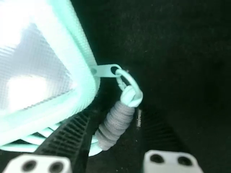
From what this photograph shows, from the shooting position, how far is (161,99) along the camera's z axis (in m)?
0.124

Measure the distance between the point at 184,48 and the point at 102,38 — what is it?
5.5 cm

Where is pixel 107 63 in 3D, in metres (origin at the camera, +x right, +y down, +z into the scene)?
(-0.005, -0.014, 0.116)

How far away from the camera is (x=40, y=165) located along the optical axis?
0.073 metres

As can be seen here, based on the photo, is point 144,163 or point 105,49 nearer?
point 144,163

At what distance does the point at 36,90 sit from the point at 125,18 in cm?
7.9

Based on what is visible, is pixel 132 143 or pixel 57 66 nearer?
pixel 57 66

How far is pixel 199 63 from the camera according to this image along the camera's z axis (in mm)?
111

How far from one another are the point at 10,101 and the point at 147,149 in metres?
0.105

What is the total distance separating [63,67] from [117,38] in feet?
0.133

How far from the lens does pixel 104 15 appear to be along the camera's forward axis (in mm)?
104

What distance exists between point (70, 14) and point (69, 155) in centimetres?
7.4

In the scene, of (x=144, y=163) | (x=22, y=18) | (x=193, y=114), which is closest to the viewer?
(x=144, y=163)

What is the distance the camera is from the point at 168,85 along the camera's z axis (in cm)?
11.9

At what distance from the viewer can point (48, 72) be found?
0.365ft

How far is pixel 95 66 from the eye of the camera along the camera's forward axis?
105 mm

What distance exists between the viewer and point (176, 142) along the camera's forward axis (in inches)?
3.43

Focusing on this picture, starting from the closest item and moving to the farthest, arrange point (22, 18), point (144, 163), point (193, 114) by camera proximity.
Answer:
point (144, 163), point (22, 18), point (193, 114)

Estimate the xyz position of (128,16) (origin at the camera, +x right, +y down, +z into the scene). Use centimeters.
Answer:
(0.9, -4.2, 10.2)

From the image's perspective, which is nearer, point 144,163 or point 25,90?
point 144,163

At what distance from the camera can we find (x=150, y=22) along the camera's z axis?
4.06 inches

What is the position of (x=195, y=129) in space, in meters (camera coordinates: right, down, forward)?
(0.066, 0.036, 0.132)

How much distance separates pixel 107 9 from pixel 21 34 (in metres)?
0.055
